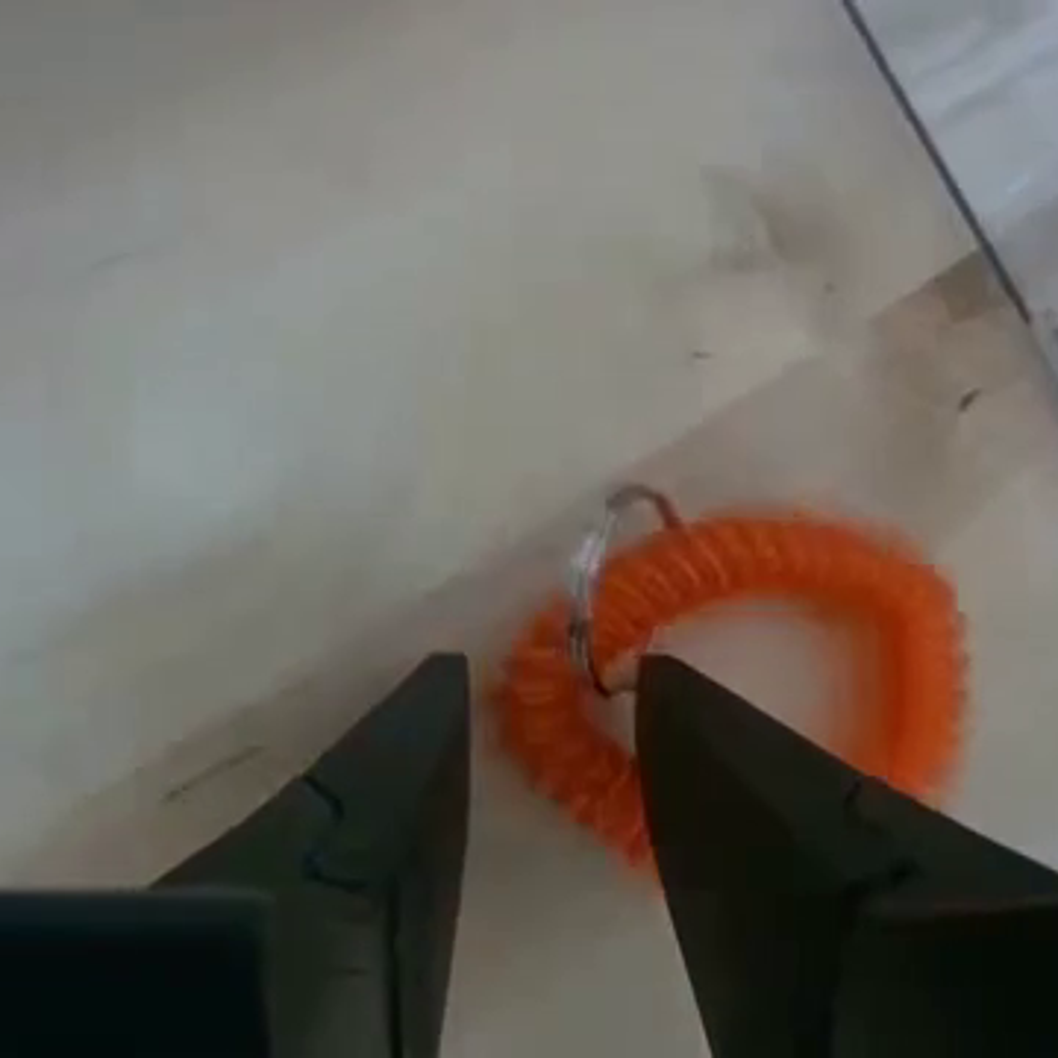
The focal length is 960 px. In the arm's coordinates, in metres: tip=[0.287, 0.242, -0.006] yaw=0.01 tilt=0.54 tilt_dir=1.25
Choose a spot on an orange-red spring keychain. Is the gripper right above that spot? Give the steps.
Orange-red spring keychain: pixel (794, 556)
Where the gripper would land: (557, 704)
Error right in the image ≈ 0.030 m
Error up in the image ≈ 0.018 m
Image right, in the arm's axes = (cos(yaw), sin(yaw)) = (cos(0.01), sin(0.01)) = (1.000, 0.010)
Image up, in the arm's axes = (-sin(yaw), cos(yaw)) = (-0.010, 1.000)
Move = error right · image right + error up · image up = 0.030 · (1.000, 0.010) + 0.018 · (-0.010, 1.000) = (0.030, 0.018) m
Goal = tip + move = (0.287, 0.242) + (0.030, 0.018) = (0.317, 0.260) m
Length of the move = √(0.030² + 0.018²) = 0.035 m
Lined up (within 0.02 m)? 0.035 ≥ 0.02, so no
